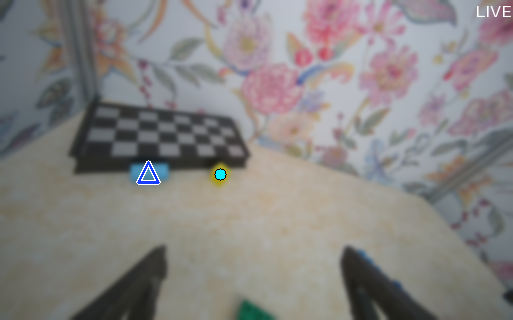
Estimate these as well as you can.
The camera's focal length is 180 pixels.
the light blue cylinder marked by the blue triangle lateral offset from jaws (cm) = 18.1 left
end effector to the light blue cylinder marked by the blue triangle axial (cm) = 20.3
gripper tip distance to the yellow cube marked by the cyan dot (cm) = 27.3
